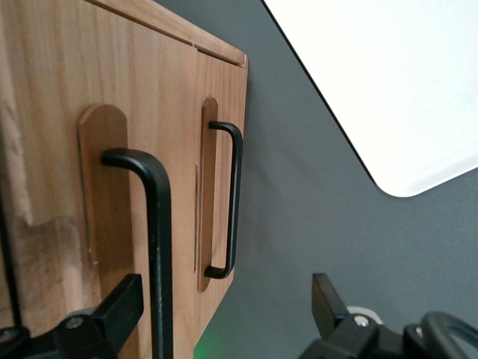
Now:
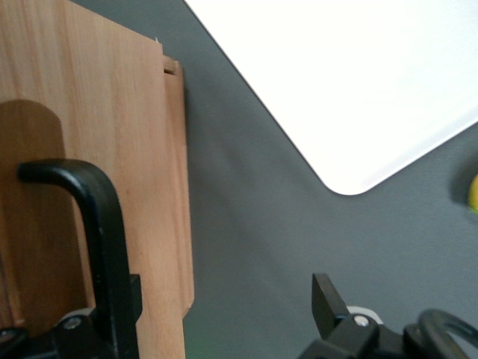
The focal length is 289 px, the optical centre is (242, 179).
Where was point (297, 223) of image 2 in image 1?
[343, 218]
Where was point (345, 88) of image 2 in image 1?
[409, 96]
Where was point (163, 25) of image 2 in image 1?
[234, 17]
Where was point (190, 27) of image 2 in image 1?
[261, 21]
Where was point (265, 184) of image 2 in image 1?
[317, 179]
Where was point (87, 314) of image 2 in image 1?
on the gripper
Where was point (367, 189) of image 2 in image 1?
[416, 194]
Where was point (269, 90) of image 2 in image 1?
[334, 91]
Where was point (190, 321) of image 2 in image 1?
[226, 298]
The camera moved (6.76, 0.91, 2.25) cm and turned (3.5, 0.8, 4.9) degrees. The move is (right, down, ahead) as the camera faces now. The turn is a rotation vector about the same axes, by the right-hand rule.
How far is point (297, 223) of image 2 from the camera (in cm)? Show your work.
In image 1: (343, 218)
Lens distortion: small
Without the rotation = (343, 218) rotated by (-3.5, -0.8, -4.9) degrees = (343, 227)
Disparity in x = 343 - 297 = 46 px
Pixels from centre = 343 - 242 = 101 px
Depth = (focal length * move right - pixels from centre * move ahead) / disparity = (289 * 6.76 - 101 * 2.25) / 46 = (1953.64 - 227.25) / 46 = 1726.39 / 46 = 37.5 cm
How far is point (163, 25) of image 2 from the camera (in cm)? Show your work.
In image 1: (234, 17)
Lens distortion: small
Without the rotation = (234, 17) rotated by (-3.5, -0.8, -4.9) degrees = (218, 41)
Disparity in x = 218 - 163 = 55 px
Pixels from centre = 218 - 242 = -24 px
Depth = (focal length * move right - pixels from centre * move ahead) / disparity = (289 * 6.76 - (-24) * 2.25) / 55 = (1953.64 - (-54)) / 55 = 2007.64 / 55 = 36.5 cm
